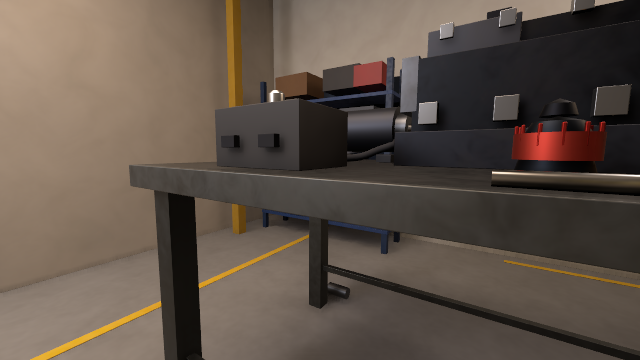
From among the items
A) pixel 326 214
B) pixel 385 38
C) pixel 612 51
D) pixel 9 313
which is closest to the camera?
pixel 326 214

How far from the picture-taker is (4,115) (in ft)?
5.266

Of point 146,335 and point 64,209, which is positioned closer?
point 146,335

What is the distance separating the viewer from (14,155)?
1649 mm

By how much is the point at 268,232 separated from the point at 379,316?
5.633ft

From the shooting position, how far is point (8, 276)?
65.39 inches

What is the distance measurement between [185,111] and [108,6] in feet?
2.970

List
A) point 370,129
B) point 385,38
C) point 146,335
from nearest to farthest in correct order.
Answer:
point 370,129
point 146,335
point 385,38

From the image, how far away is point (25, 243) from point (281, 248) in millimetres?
1725

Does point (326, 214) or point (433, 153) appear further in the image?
point (433, 153)

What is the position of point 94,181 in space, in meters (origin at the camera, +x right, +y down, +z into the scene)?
(-1.707, 0.011, 1.992)

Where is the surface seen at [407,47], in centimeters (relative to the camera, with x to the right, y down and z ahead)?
(85.4, -129.4, 256.9)

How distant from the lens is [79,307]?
1.496 meters

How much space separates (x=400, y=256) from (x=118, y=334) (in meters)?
1.934

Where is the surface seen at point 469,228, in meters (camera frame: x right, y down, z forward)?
(0.170, 0.055, 0.299)

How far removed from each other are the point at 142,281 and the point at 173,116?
145.0 cm

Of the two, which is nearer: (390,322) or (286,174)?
(286,174)

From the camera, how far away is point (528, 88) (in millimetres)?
634

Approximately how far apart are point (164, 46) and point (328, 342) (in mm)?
2661

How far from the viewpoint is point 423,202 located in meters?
0.324

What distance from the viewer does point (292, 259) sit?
85.66 inches

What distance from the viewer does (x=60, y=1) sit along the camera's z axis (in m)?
1.776

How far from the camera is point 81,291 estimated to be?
5.461ft
